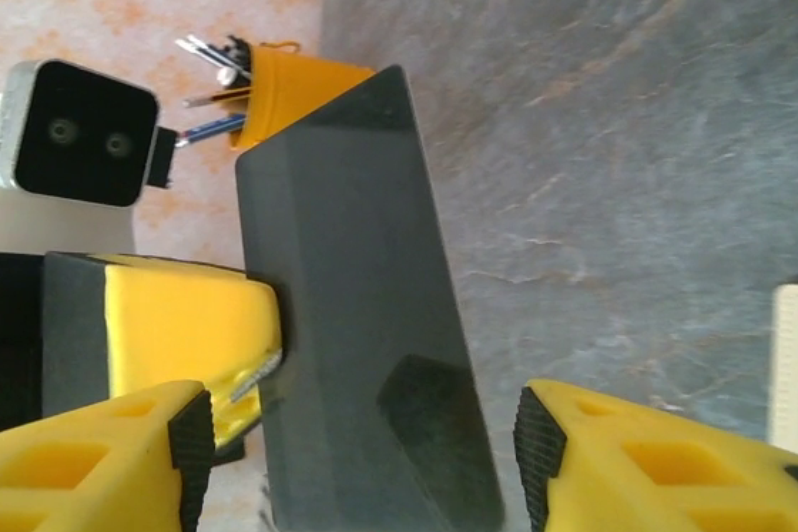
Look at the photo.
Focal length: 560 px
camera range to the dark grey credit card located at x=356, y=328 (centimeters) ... 11
